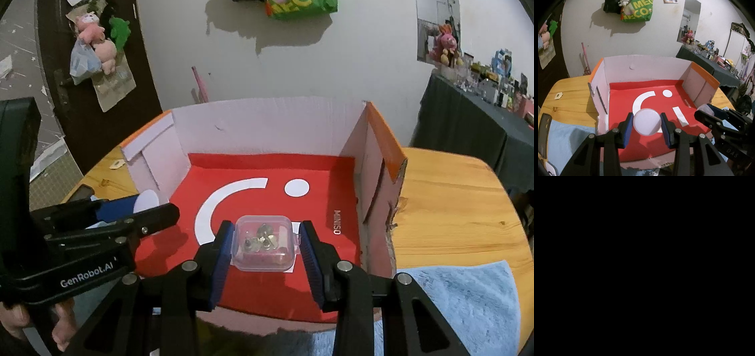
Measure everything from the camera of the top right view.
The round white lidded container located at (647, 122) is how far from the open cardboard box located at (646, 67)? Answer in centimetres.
Approximately 16.3 cm.
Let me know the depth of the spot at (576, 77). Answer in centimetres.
Looks like 28.5 cm.
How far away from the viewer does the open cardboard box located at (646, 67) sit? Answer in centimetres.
Depth: 22.3 cm.
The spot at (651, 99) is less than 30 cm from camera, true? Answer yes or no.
yes
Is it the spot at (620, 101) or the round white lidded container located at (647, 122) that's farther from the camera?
The spot at (620, 101) is further.
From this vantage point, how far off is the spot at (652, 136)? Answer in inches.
Around 6.2 in.
